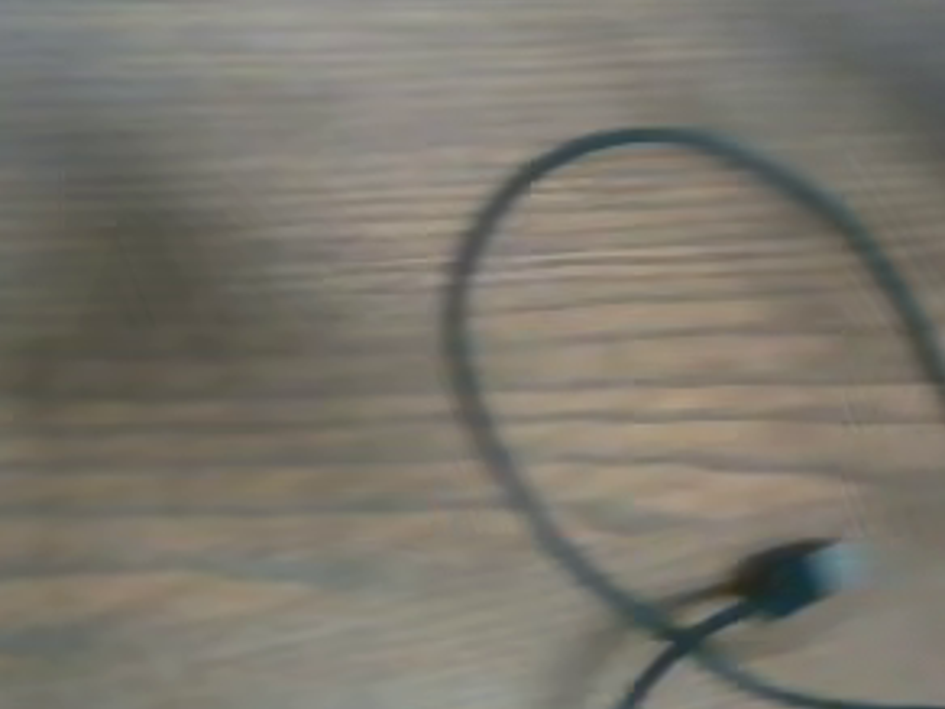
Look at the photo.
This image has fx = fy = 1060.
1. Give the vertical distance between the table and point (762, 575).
0.0 cm
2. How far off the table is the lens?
28.5 cm
